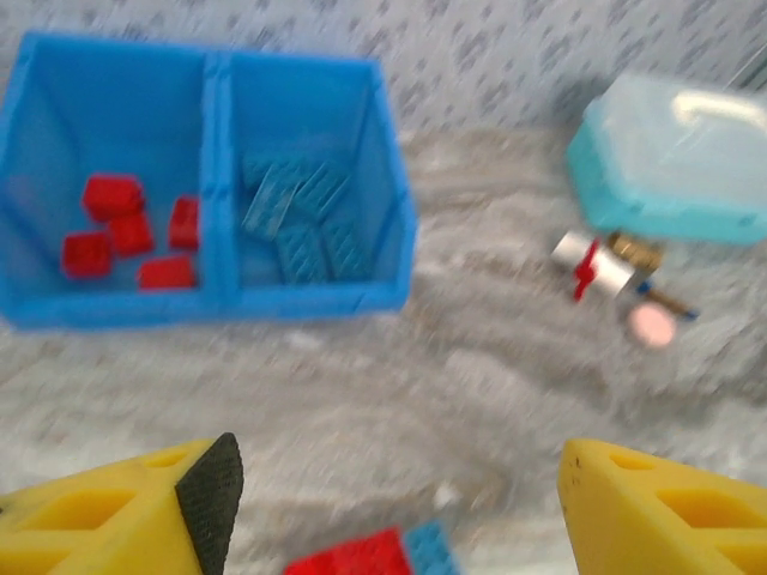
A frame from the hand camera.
Seen from the wrist camera, if the arm fetches the red lego at (182, 230) and brings it back to the gripper's starting point, is the trip out a move to the left?
Answer:
yes
If a left-to-right scan line sweeps across the photo, does it pass the gripper after or before the square red plastic brick at (113, 197)?
Answer:
after
A pointer held at the blue brick at (427, 545) should indicate the red lego at (182, 230). Which way in the image does it aim horizontally, left or right?
Answer:
left
Suppose the square red plastic brick at (113, 197) and the blue brick at (427, 545) swapped positions. From the camera's view, which side of the blue brick at (427, 545) would the square red plastic brick at (113, 197) sit on, left or right?
Answer:
right
